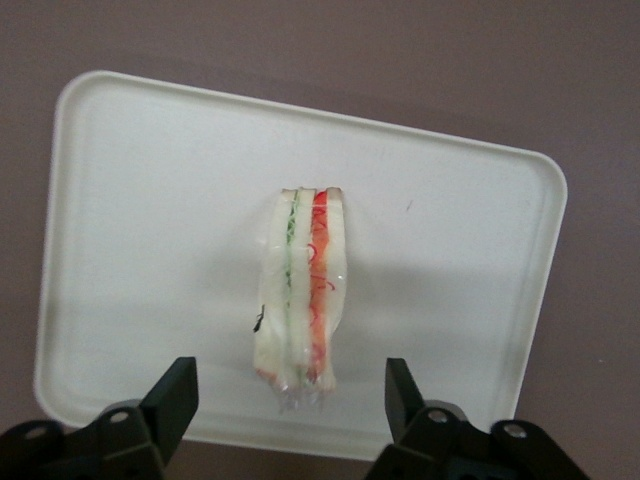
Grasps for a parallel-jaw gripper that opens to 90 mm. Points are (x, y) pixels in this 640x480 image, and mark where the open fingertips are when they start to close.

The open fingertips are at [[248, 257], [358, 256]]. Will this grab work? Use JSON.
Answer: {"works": true}

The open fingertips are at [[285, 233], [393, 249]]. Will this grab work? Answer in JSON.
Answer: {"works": false, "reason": "finger_hits_object"}

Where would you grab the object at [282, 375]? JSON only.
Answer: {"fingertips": [[243, 286], [359, 297]]}

